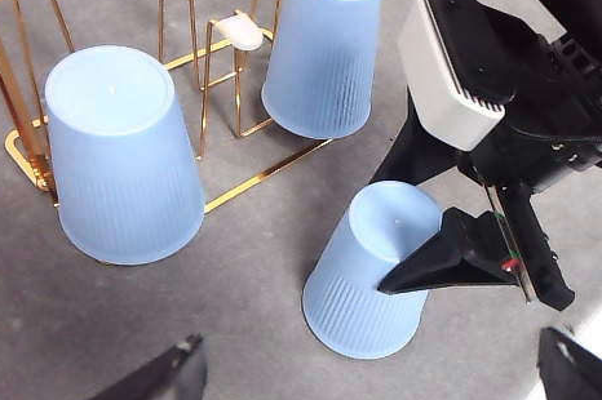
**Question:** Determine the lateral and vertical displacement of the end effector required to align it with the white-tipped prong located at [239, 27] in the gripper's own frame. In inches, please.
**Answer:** It's 3.0in left and 2.0in up in the gripper's frame.

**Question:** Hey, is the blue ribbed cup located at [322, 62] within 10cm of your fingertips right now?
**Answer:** no

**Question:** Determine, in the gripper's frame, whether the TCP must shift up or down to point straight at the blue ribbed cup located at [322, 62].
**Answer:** In the tool frame, pointing straight at the blue ribbed cup located at [322, 62] requires the gripper to move up.

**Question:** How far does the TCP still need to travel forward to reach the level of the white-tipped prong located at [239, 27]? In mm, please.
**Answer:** 235mm in the pointing direction.

